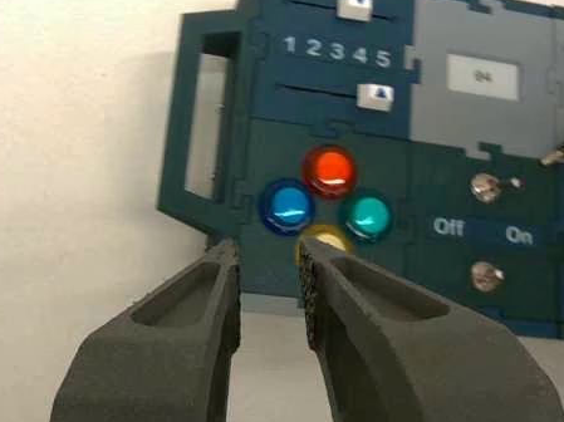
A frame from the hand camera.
Q: How wide is the button at [329, 170], so I know how far to open the claw in inches? Just the number.
A: 1.2
Q: From the camera, how far is the button at [329, 170] in inches? Just the number.
A: 12.3
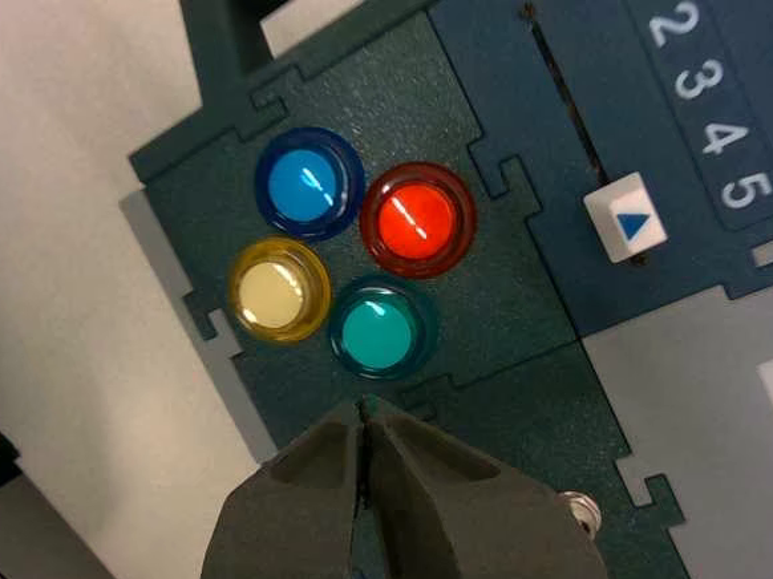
Q: How wide is the blue button at [300, 178], so I know how far to open the claw in inches? Just the number.
A: 0.8
Q: From the camera, how far is the blue button at [300, 178] in inches? Just the number.
A: 6.2
